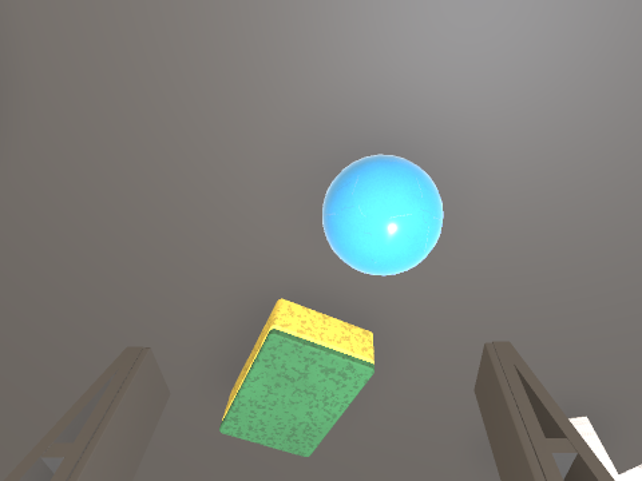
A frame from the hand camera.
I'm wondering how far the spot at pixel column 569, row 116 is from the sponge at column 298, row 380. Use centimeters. approx 20.6 centimeters
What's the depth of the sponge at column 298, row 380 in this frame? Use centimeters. It's roughly 24.5 centimeters from the lens.
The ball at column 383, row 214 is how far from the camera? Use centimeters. Its depth is about 16.0 centimeters.
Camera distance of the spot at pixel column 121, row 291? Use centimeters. Somewhere near 26.3 centimeters.
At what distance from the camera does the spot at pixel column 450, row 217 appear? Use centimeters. 21.7 centimeters or so.
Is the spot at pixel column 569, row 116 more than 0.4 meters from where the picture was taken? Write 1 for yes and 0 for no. 0
